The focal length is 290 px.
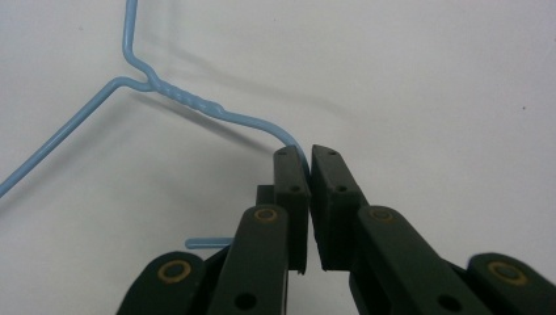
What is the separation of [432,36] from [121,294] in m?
0.216

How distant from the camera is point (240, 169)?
0.151 m

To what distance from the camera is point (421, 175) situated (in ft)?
0.491

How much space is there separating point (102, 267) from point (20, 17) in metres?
0.138

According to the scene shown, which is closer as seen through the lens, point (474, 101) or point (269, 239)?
point (269, 239)

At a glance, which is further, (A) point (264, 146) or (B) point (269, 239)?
(A) point (264, 146)

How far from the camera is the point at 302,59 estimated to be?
0.148 metres

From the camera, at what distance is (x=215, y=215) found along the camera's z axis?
0.152 meters

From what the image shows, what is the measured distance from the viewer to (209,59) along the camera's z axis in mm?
148

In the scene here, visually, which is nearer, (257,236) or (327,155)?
(257,236)

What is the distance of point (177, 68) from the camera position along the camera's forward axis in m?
0.149

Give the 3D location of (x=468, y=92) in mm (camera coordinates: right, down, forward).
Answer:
(100, -34, 148)

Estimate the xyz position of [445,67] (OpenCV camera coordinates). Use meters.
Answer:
(0.087, -0.047, 0.148)

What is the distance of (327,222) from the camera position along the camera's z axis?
0.078 m

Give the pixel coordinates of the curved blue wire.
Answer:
(198, 106)

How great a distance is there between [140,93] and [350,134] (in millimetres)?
112

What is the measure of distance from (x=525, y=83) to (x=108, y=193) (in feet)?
0.746

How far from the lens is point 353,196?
76 millimetres
